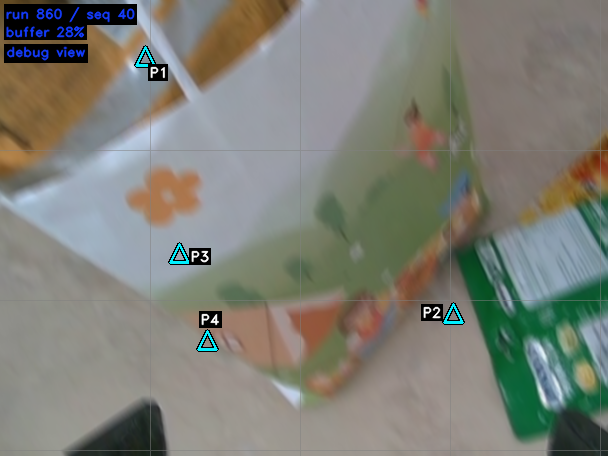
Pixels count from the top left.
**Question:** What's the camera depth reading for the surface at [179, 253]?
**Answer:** 8.9 inches

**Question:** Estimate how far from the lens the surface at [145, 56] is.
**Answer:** 9.0 inches

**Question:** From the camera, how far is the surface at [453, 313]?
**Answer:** 15.2 inches

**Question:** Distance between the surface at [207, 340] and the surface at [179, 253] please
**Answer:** 9.4 inches

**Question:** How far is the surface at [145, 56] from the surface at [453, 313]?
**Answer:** 10.3 inches

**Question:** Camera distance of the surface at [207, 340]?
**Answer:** 17.7 inches

